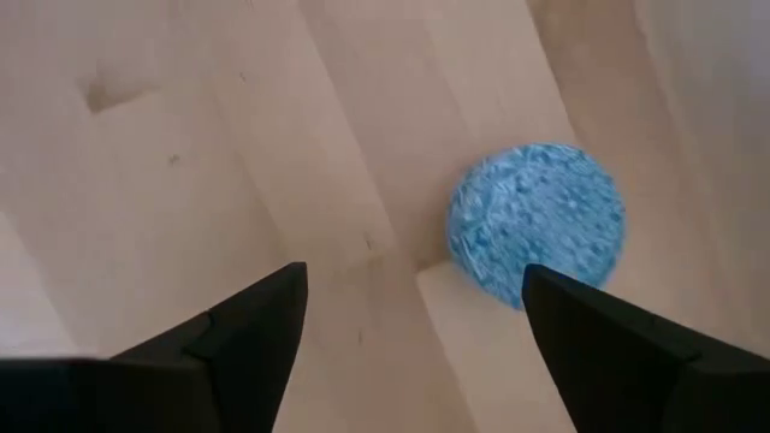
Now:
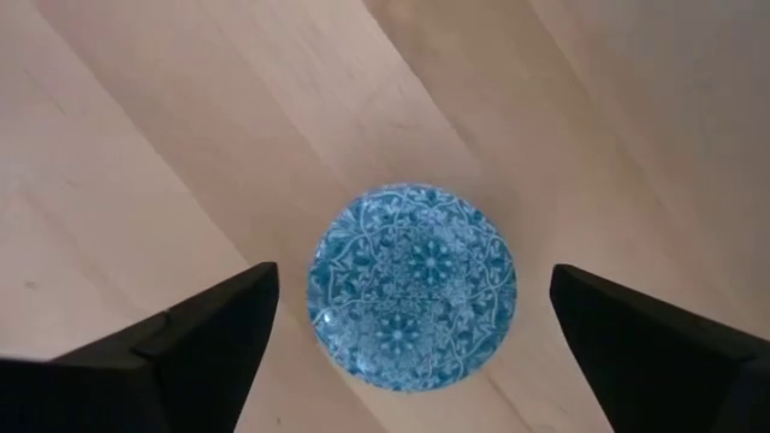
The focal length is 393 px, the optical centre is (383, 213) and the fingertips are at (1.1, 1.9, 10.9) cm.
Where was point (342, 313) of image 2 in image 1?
[495, 228]
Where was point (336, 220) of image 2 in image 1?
[505, 155]
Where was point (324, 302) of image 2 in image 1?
[482, 216]
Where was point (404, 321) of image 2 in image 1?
[541, 249]
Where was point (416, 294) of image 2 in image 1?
[556, 227]
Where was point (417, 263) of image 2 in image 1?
[563, 203]
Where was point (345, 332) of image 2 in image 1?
[494, 246]
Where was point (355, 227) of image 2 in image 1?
[522, 163]
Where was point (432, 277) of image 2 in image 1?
[570, 215]
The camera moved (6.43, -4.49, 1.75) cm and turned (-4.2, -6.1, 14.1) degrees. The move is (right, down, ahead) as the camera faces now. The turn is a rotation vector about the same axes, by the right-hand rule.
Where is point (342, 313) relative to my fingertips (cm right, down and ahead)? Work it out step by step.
In image 1: (495, 228)
Lens distortion: small
Corrected for the turn = (495, 228) rotated by (4.2, 6.1, -14.1) degrees = (538, 165)
Shift in x = 538 - 342 = 196 px
Pixels from centre = 538 - 383 = 155 px
Depth = (focal length * move right - pixels from centre * move ahead) / shift = (393 * 6.43 - 155 * 1.75) / 196 = (2526.99 - 271.25) / 196 = 2255.74 / 196 = 11.5 cm
Right of the camera = (x - centre x) * depth / focal length = (342 - 383) * 11.5 / 393 = -1.2 cm
Down from the camera = (y - centre y) * depth / focal length = (313 - 213) * 11.5 / 393 = 2.9 cm
Offset = (right, down, depth) - fingertips = (-1.2, 2.9, 11.5) - (1.1, 1.9, 10.9) = (-2.3, 1.0, 0.6) cm
Between the fingers? maybe
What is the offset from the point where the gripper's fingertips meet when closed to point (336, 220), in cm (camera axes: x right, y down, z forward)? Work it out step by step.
In image 1: (505, 155)
Lens distortion: small
Corrected for the turn = (505, 155) rotated by (4.2, 6.1, -14.1) degrees = (532, 88)
Shift in x = 532 - 336 = 196 px
Pixels from centre = 532 - 383 = 149 px
Depth = (focal length * move right - pixels from centre * move ahead) / shift = (393 * 6.43 - 149 * 1.75) / 196 = (2526.99 - 260.75) / 196 = 2266.24 / 196 = 11.6 cm
Right of the camera = (x - centre x) * depth / focal length = (336 - 383) * 11.6 / 393 = -1.4 cm
Down from the camera = (y - centre y) * depth / focal length = (220 - 213) * 11.6 / 393 = 0.2 cm
Offset = (right, down, depth) - fingertips = (-1.4, 0.2, 11.6) - (1.1, 1.9, 10.9) = (-2.5, -1.7, 0.7) cm
Between the fingers? maybe
